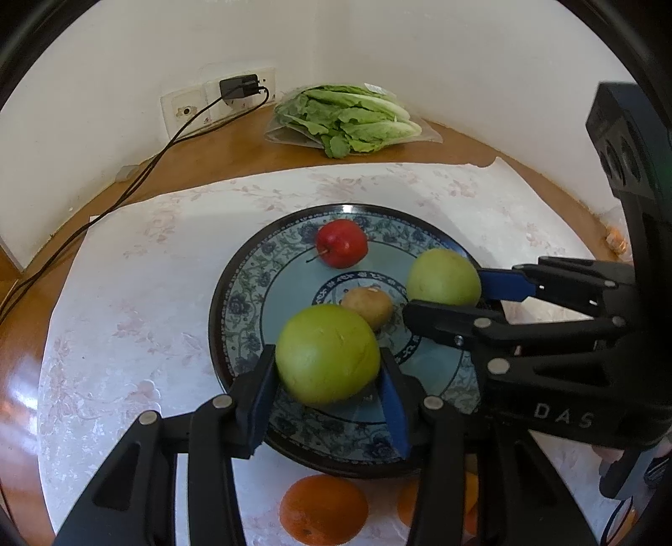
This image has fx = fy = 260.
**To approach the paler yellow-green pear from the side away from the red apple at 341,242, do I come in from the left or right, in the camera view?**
right

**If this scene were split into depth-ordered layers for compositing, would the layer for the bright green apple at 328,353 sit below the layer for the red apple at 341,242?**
no

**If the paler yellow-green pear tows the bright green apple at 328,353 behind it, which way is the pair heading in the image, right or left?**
right

